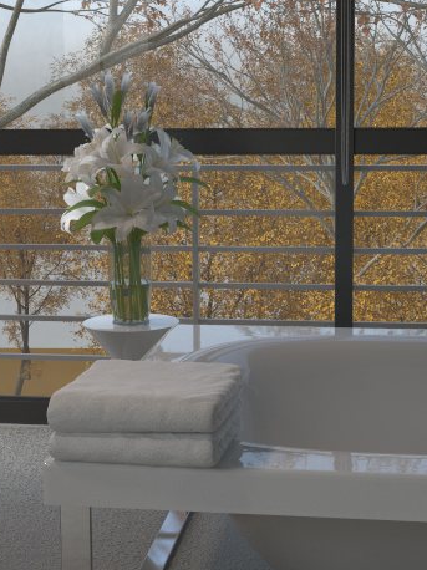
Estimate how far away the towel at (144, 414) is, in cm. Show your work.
Opposite edges: (47, 412), (241, 420)
True span ≈ 37.4 cm
Span in pixels = √((241 - 47)² + (420 - 412)²) = 194 px
Focal length ≈ 1100 px
Depth = focal length · true span / span in pixels = 1100 · 37.4 / 194 = 212.1 cm
